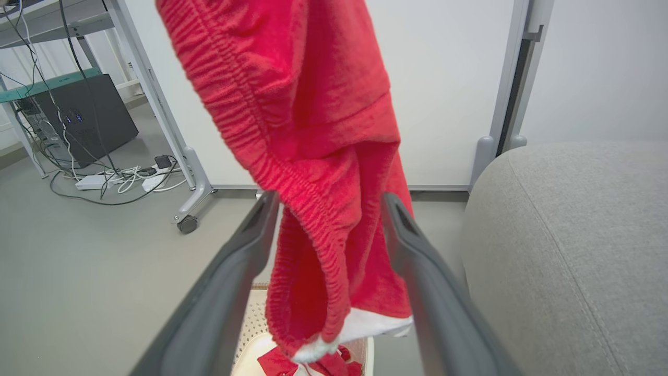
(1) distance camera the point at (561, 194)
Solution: The point at (561, 194) sits about 12.1 in away.
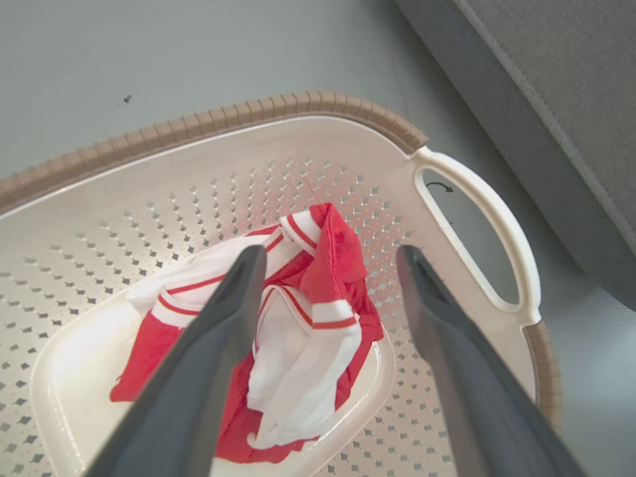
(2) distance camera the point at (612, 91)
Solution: The point at (612, 91) sits about 9.0 in away.
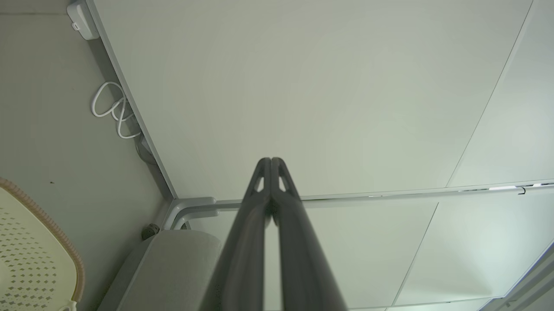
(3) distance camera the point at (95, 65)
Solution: The point at (95, 65) sits about 24.7 in away.
